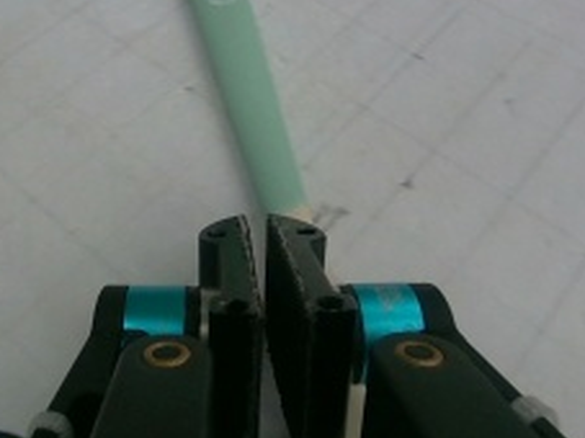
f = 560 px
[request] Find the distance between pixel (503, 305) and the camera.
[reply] 0.121 m.
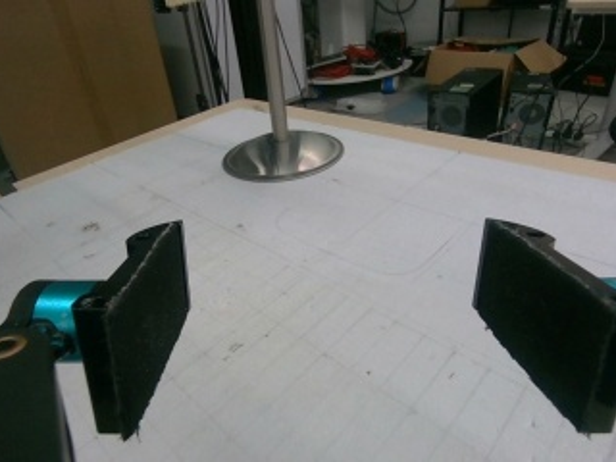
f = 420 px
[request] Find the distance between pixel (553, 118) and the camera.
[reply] 1.984 m.
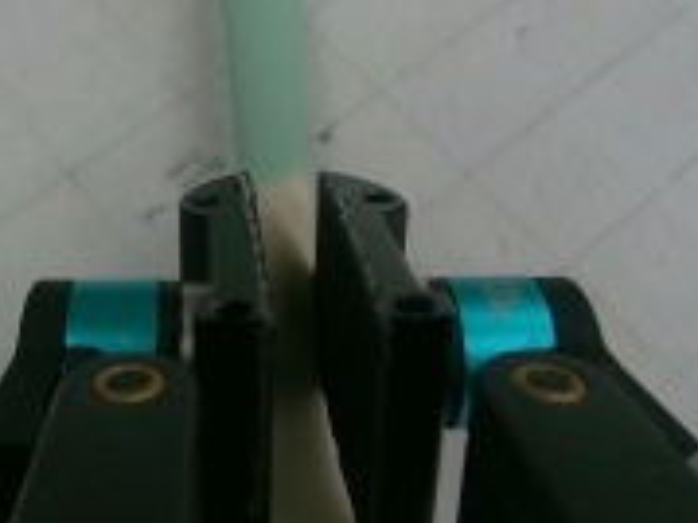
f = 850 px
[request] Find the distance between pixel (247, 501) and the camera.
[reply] 0.077 m.
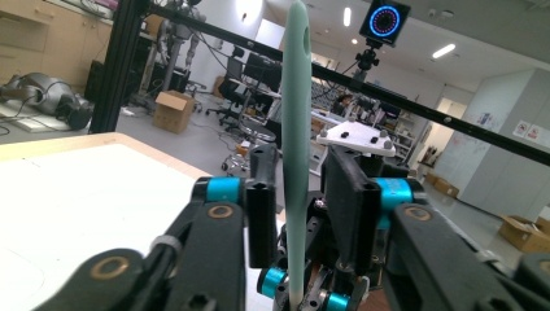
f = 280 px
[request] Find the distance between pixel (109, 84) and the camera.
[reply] 1.252 m.
